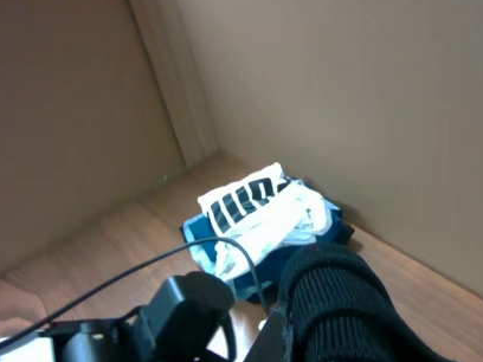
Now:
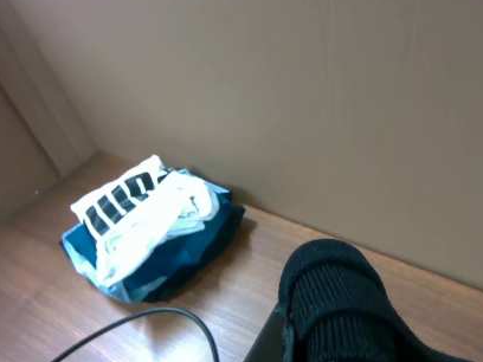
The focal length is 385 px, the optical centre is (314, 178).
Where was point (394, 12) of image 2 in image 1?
out of view
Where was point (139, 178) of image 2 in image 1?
[261, 182]
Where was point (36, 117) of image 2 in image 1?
[177, 112]
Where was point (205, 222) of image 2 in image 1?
[317, 237]
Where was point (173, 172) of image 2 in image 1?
[293, 182]
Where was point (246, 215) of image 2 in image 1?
[354, 236]
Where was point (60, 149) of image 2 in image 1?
[191, 143]
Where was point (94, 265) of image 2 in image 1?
[211, 257]
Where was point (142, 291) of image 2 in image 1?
[248, 291]
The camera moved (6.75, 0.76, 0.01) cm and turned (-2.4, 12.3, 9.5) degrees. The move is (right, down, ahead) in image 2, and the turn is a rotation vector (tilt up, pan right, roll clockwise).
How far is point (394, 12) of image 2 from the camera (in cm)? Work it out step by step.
Same point in image 1: out of view, so can't triangulate
Depth by eye ≈ 39.8 cm
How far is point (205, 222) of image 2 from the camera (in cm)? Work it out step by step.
Same point in image 1: (317, 237)
Lens distortion: small
With the camera's turn undone = (317, 237) rotated by (2.4, -12.3, -9.5) degrees = (242, 227)
Parallax in x = 242 - 205 = 37 px
Pixels from centre = 242 - 314 = -72 px
Depth = (focal length * move right - pixels from centre * move ahead) / parallax = (385 * 6.75 - (-72) * 0.01) / 37 = (2598.75 - (-0.72)) / 37 = 2599.47 / 37 = 70.3 cm
